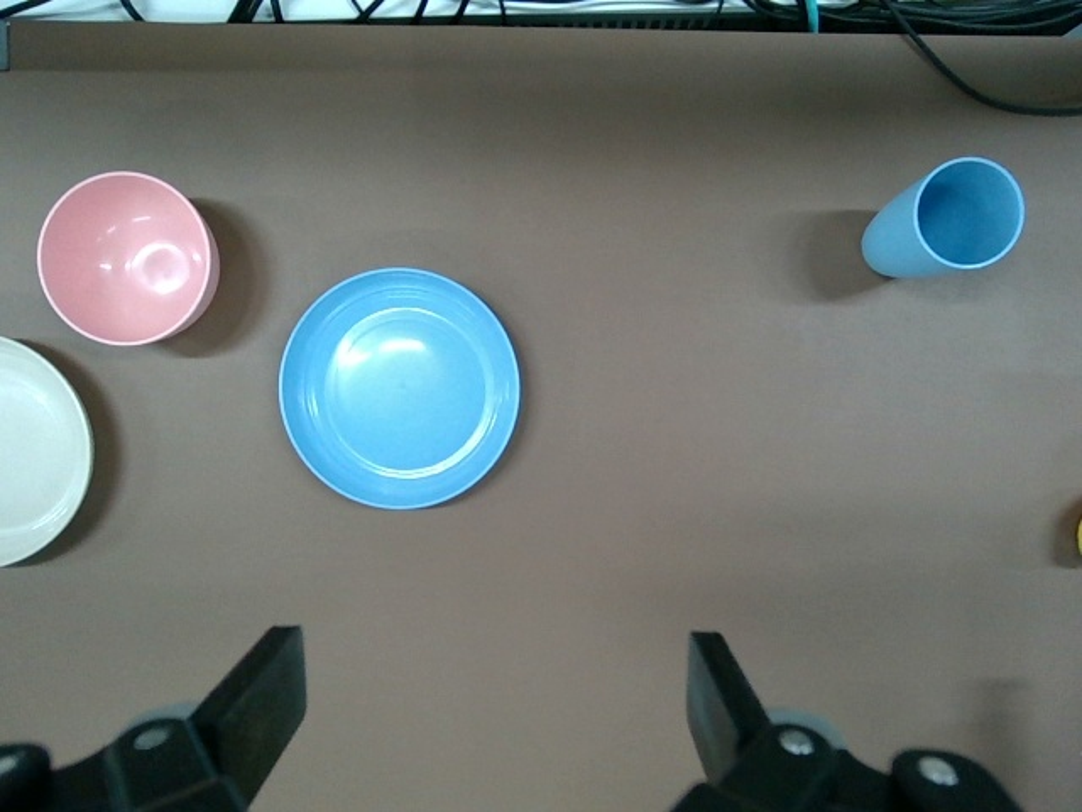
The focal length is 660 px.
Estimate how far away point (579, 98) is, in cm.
55.6
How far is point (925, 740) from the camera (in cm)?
56.8
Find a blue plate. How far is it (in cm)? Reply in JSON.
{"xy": [399, 371], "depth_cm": 55.8}
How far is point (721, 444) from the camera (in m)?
0.56
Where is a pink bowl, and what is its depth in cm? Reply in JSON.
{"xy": [125, 246], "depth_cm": 54.3}
